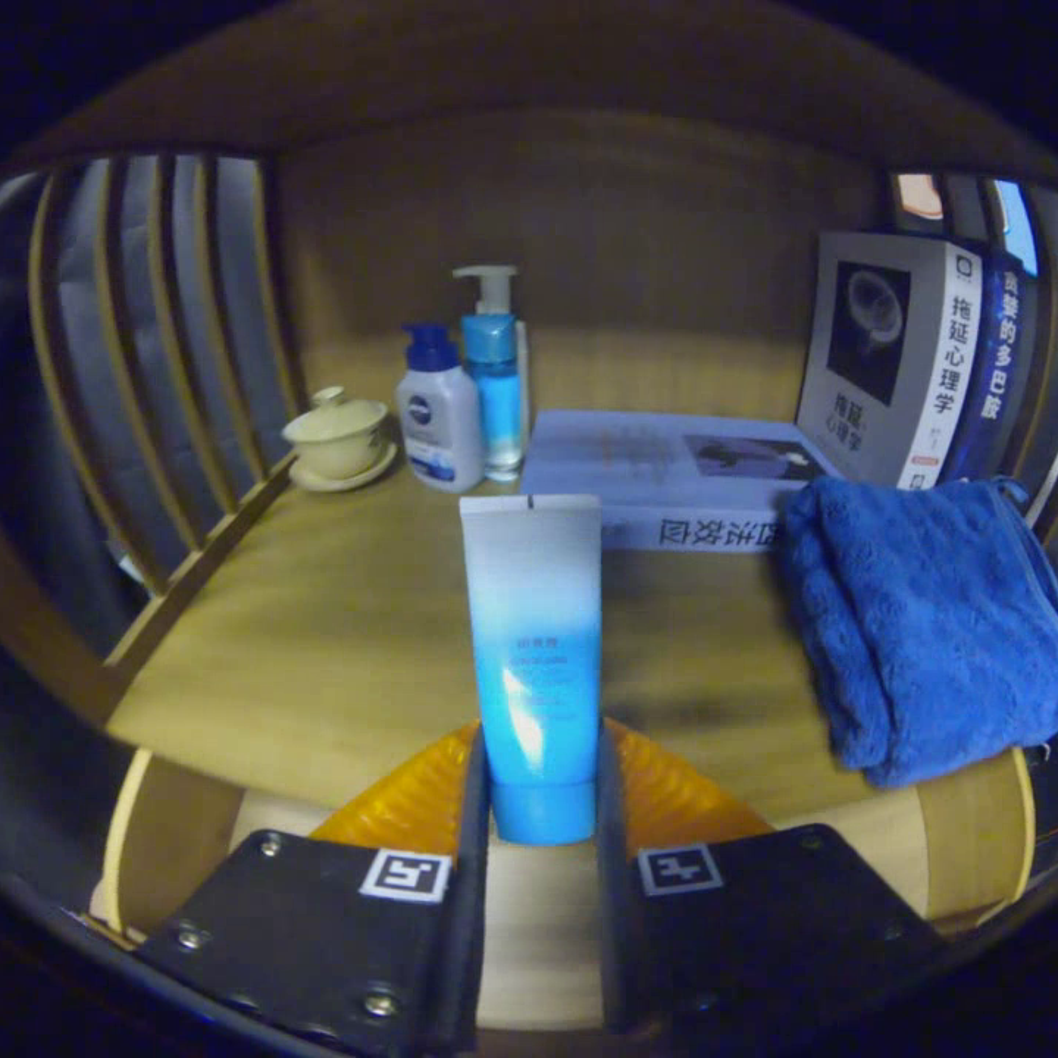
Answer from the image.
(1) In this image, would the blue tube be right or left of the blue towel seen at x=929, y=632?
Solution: left
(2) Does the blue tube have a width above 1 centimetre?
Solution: Yes.
